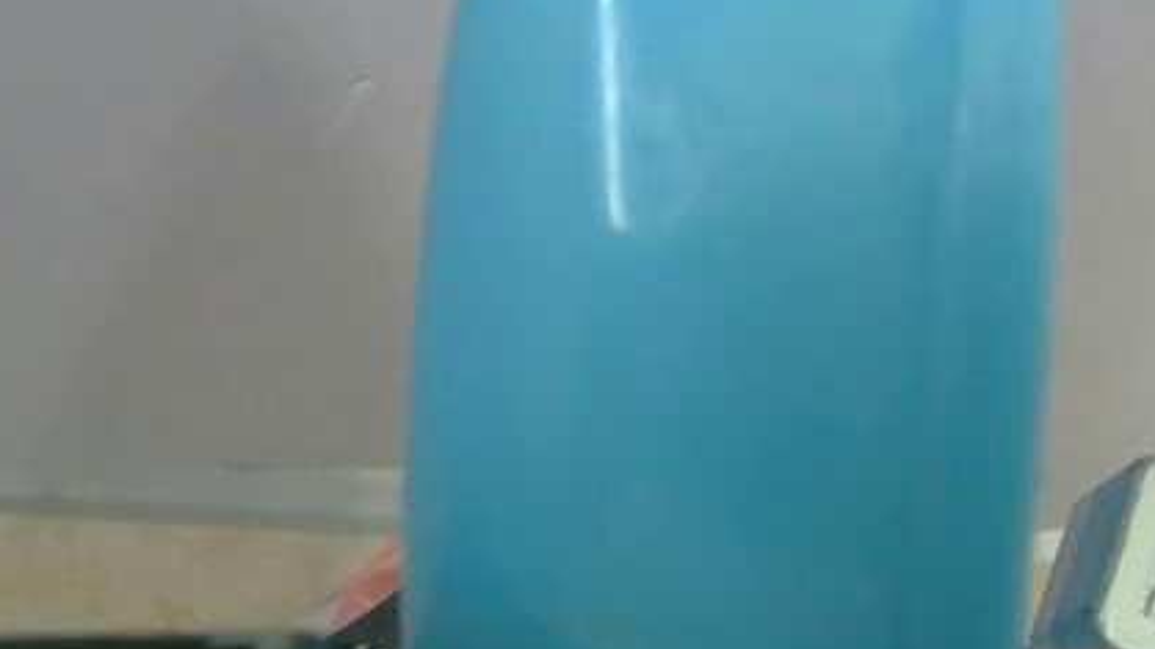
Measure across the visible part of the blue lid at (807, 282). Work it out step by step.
Real span: about 3.5 cm
Opposite edges: (421, 268), (1050, 292)
Apparent span = sqrt((1050 - 421)^2 + (292 - 268)^2) = 629 px
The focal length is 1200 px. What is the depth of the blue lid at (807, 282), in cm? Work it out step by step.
Depth = focal length * real span / apparent span = 1200 * 3.5 / 629 = 6.7 cm
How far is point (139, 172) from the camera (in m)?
0.566
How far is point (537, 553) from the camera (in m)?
0.062
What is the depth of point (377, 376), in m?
0.637
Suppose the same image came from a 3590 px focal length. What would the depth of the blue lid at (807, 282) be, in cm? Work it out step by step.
Depth = focal length * real span / apparent span = 3590 * 3.5 / 629 = 20.0 cm
